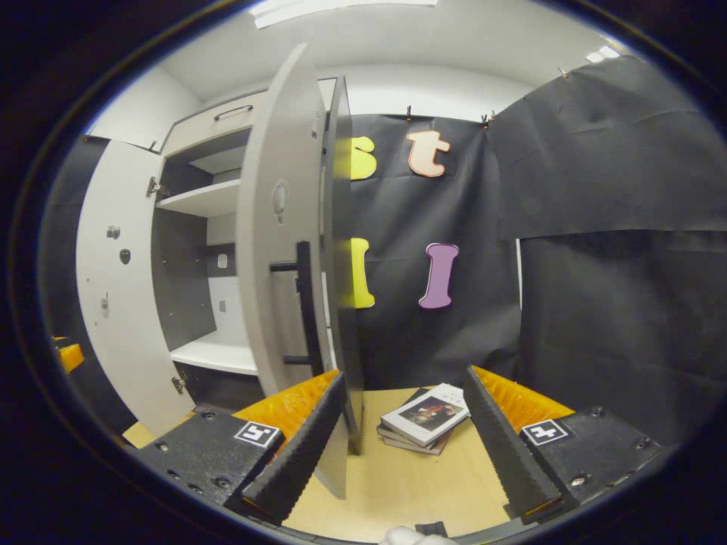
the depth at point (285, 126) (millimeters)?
About 209 millimeters
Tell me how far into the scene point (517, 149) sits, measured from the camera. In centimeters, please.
About 71.1 centimeters
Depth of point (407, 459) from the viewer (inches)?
About 18.9 inches
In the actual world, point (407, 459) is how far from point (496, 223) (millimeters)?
About 1092 millimeters
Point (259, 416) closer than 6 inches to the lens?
Yes
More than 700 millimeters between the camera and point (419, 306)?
Yes
